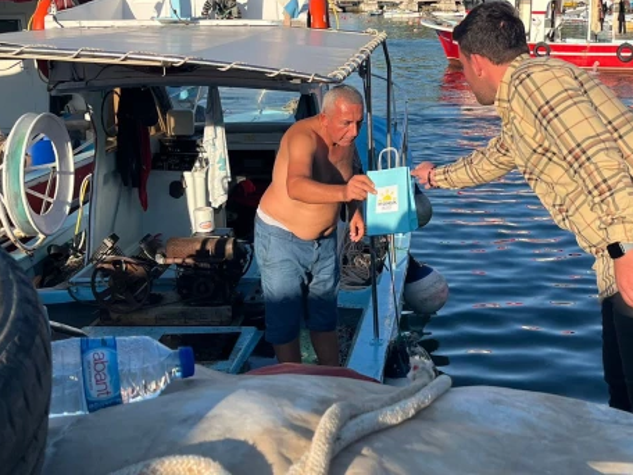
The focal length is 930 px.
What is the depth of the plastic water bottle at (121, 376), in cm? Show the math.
Opposite edges: (52, 378), (193, 372)
Physical size ≈ 37.9 cm
Size in the image = √((193 - 52)² + (378 - 372)²) = 141 px
Depth = focal length · physical size / size in the image = 930 · 37.9 / 141 = 250.0 cm
